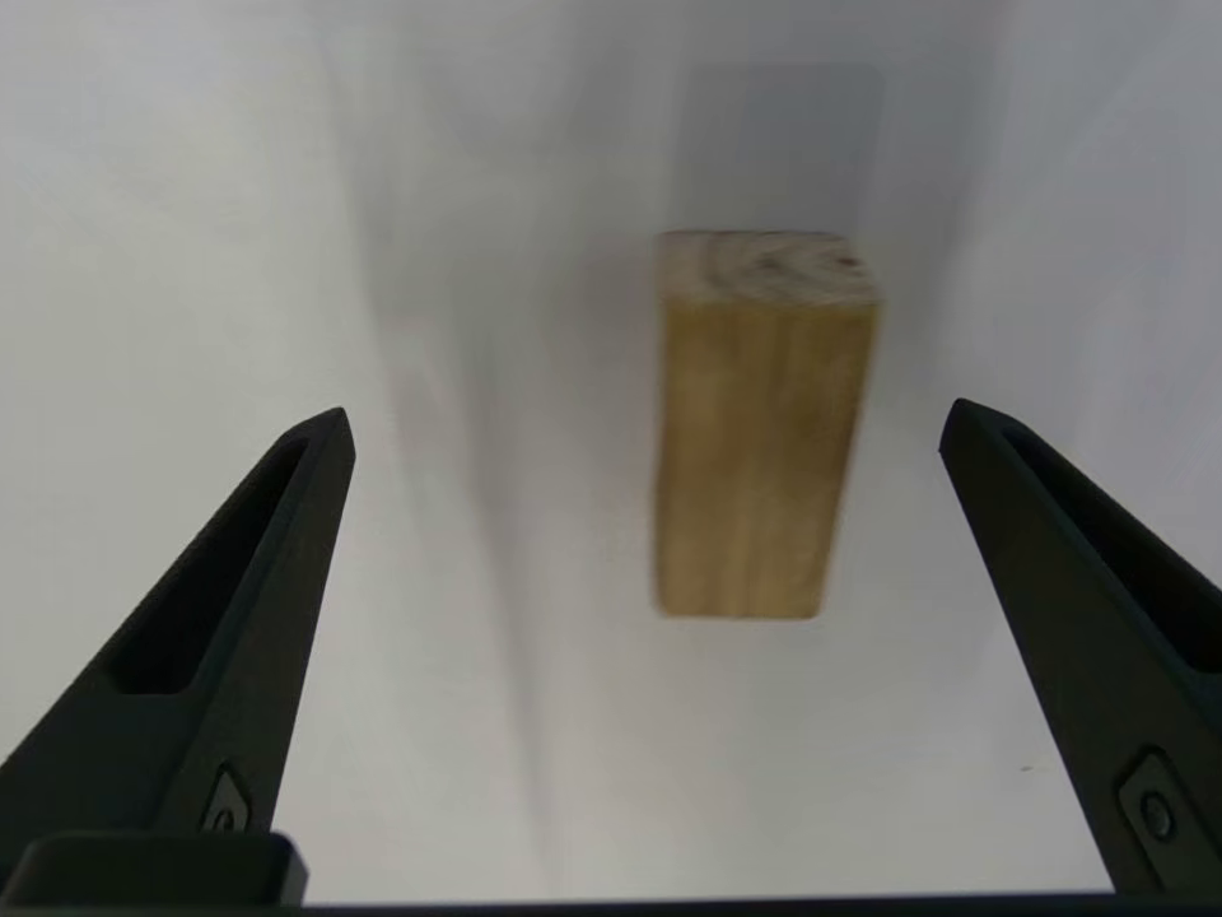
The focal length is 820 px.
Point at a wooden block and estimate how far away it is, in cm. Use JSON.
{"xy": [769, 297], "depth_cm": 10.8}
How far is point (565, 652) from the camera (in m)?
0.194
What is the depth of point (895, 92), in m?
0.120
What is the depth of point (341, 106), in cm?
12.5
